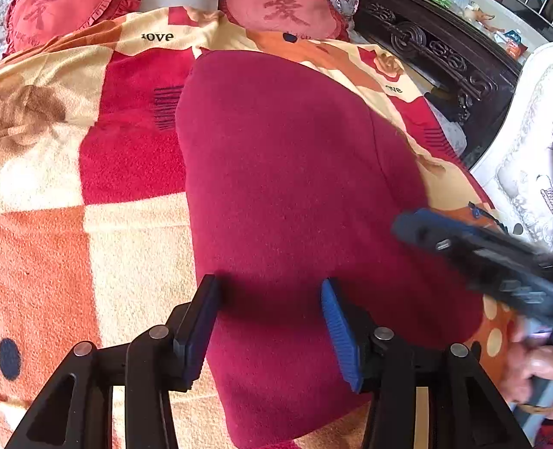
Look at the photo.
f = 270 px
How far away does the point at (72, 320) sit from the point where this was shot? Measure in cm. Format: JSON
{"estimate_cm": 12.6}
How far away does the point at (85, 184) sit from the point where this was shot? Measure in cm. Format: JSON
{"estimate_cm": 15.2}
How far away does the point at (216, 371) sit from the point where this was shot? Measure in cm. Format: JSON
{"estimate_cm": 11.6}
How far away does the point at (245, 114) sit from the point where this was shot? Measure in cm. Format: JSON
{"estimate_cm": 15.6}
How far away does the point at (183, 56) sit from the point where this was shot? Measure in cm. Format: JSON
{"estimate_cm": 29.4}
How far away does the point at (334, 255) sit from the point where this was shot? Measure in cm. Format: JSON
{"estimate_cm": 13.9}
